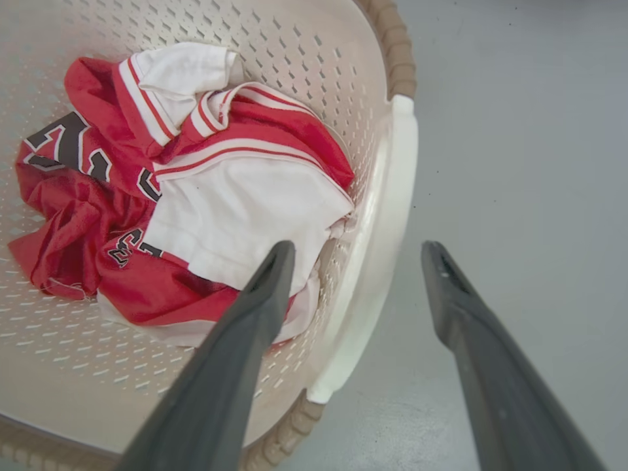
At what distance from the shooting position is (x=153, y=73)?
24.9 centimetres

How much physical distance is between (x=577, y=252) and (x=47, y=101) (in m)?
0.51

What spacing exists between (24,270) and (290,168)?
226mm

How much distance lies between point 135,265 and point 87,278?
0.05 meters

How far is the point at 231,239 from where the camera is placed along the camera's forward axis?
252mm

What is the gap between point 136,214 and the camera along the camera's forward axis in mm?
292

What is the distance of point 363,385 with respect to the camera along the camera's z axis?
297mm

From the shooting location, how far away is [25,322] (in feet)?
0.77

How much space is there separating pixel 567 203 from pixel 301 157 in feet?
0.88

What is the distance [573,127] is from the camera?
0.29 m

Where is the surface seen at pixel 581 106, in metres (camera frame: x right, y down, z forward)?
(0.263, -0.128, 0.285)

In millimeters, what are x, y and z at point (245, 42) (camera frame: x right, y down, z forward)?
(-50, -142, 242)

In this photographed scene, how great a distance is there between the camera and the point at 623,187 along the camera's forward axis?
0.28 meters

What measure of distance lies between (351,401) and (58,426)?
0.717 feet

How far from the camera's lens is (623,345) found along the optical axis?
0.28 meters

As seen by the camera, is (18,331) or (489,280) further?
(489,280)

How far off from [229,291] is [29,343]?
4.90 inches

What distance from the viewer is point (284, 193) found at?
258 mm

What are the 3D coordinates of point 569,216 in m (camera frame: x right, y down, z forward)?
(0.257, -0.020, 0.296)
